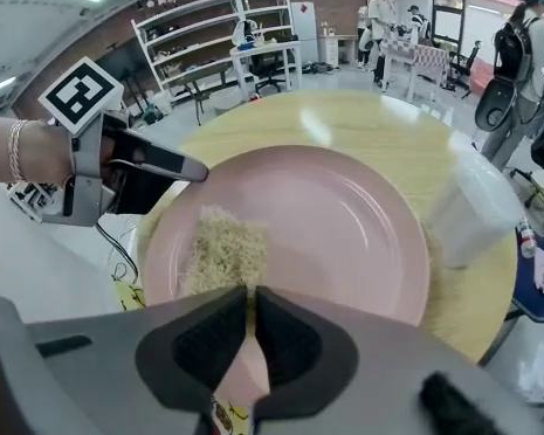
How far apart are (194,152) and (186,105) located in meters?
3.80

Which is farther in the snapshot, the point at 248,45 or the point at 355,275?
the point at 248,45

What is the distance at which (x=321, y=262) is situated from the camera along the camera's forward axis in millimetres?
161

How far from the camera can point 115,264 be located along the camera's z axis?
1.22 metres

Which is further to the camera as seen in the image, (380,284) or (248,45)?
(248,45)

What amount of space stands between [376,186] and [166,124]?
11.656 feet

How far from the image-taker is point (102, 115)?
0.321ft

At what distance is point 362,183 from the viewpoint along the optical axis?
0.603 feet

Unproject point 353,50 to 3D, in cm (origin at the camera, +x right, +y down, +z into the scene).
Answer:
(225.9, -419.5, 325.5)

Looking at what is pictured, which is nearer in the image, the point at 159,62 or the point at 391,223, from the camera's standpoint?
the point at 391,223

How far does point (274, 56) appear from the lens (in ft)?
7.02

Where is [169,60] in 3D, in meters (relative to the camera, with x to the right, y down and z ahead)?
(-2.109, -3.323, 2.501)

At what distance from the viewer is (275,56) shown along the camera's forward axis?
7.017 feet

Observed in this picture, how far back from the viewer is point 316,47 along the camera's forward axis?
3.02 meters

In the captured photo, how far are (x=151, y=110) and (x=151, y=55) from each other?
1327 millimetres

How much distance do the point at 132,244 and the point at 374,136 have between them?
179.8 centimetres

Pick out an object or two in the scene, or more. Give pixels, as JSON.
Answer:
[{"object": "sponge", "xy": [221, 244]}, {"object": "plate", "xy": [353, 225]}]

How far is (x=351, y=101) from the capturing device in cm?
34.2
